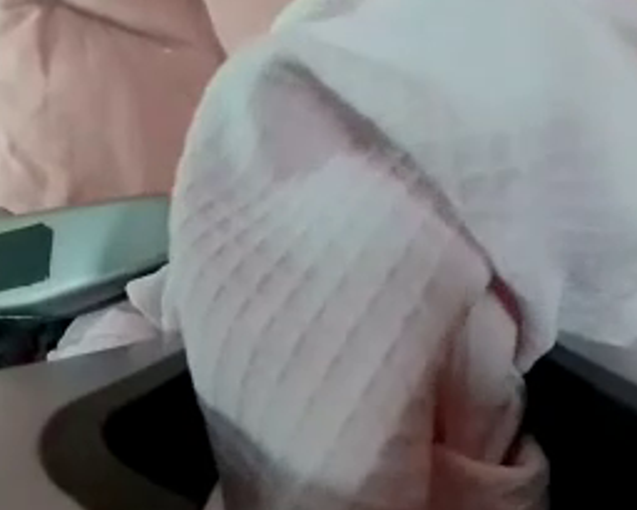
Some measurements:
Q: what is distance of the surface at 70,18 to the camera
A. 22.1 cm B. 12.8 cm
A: A
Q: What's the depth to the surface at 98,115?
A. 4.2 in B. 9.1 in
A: B
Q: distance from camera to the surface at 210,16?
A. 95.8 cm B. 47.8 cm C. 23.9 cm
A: C
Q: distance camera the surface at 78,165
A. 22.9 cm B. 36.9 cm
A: A
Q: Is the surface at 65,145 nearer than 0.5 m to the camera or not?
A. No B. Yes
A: B
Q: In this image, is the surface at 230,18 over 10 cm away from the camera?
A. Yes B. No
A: A
